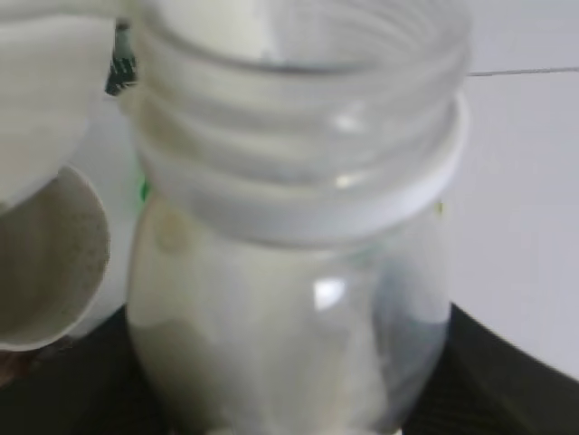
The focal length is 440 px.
what depth is the spot at column 488, row 94 at
In m, please. Return JSON.
Answer: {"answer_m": 0.40}
Depth of the spot at column 419, row 329 from the viewer? In m, please. Return JSON.
Answer: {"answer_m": 0.08}
How far away does the spot at column 100, row 124 sit from the point where this was shot? In m, please. Return JSON.
Answer: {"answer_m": 0.33}
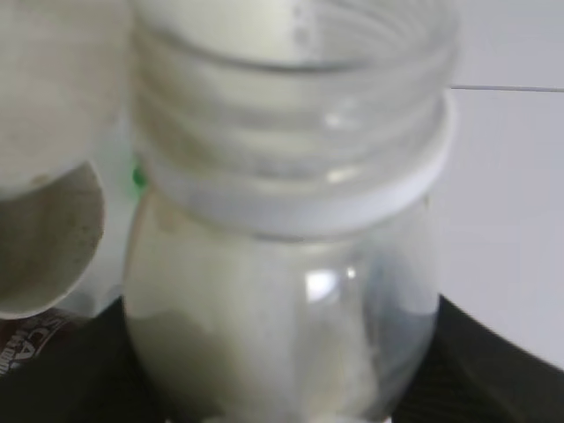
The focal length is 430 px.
what depth is the spot at column 48, row 342 at
In m, please. Return JSON.
Answer: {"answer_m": 0.21}
Depth of the spot at column 527, row 174 from the viewer? In m, please. Return JSON.
Answer: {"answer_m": 0.38}
How far away does the spot at column 451, row 330 sit from the point where this was shot? In m, please. Return JSON.
Answer: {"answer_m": 0.08}
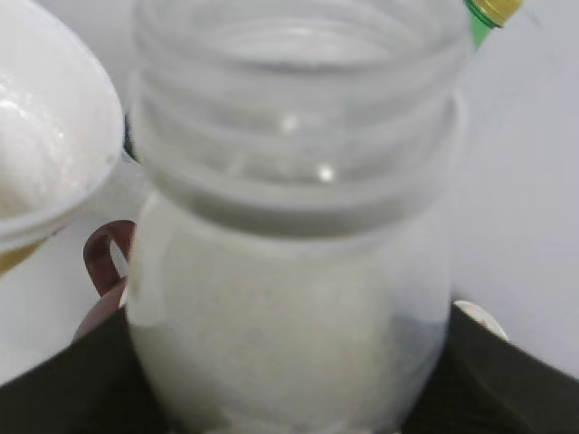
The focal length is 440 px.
what depth is the spot at column 97, row 257 at
In m, please. Return JSON.
Answer: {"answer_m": 0.24}
Depth of the spot at column 543, row 382 from the viewer? In m, please. Return JSON.
Answer: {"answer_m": 0.07}
How far away does the spot at column 151, row 360 sit from the point where this was shot? In m, please. Return JSON.
Answer: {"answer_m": 0.08}
